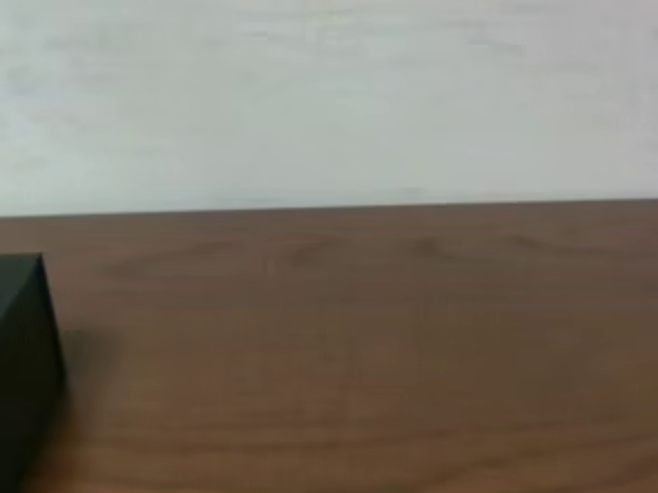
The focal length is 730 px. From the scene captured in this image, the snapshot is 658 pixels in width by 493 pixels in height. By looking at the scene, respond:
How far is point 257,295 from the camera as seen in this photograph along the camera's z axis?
48.8cm

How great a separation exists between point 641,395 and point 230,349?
0.224 meters

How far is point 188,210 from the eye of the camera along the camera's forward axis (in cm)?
62.3

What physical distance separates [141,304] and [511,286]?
249 millimetres

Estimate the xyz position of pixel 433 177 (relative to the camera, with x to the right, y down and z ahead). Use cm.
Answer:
(8.4, -5.6, 62.6)

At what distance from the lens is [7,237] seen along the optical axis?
0.573 m

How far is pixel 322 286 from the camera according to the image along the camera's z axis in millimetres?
502

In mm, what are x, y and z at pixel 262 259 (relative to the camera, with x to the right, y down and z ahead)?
(-51, 10, 536)

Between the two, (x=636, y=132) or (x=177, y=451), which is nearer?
(x=177, y=451)

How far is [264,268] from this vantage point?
0.525m

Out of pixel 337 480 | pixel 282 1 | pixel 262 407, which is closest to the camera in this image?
pixel 337 480

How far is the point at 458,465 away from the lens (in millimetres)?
348

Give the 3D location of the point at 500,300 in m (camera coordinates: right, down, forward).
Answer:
(0.109, 0.036, 0.489)

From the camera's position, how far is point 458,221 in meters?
0.600

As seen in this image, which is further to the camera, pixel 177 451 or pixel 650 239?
pixel 650 239

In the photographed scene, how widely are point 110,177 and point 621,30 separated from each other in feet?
1.363

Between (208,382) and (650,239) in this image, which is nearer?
(208,382)

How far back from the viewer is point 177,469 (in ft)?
1.106

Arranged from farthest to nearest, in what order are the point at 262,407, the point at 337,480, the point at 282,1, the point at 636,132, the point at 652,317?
the point at 636,132
the point at 282,1
the point at 652,317
the point at 262,407
the point at 337,480

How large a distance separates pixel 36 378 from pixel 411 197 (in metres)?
0.376

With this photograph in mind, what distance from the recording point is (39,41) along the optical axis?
1.840 ft

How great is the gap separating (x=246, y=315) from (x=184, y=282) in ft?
0.217

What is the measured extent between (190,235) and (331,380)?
0.724ft
